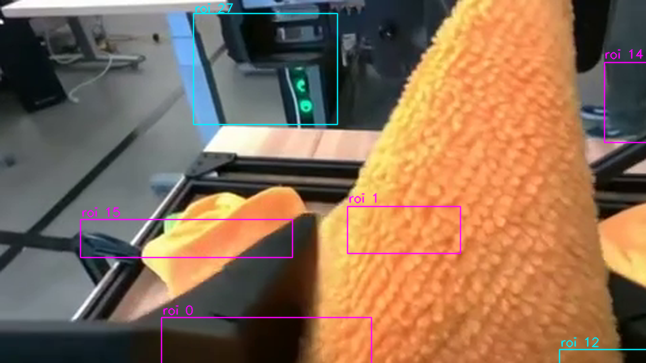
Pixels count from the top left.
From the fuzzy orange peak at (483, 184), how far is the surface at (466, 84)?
approximately 1.7 centimeters
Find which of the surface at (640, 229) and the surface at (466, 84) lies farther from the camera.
the surface at (640, 229)
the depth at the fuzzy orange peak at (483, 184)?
approximately 6.3 centimeters
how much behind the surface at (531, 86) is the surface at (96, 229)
approximately 192.8 centimeters
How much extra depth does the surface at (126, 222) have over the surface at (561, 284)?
approximately 194.0 centimeters
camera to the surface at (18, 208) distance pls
approximately 218.3 centimeters
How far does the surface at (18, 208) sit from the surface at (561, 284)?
approximately 256.6 centimeters
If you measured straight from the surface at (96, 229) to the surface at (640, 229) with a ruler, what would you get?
approximately 203.0 centimeters
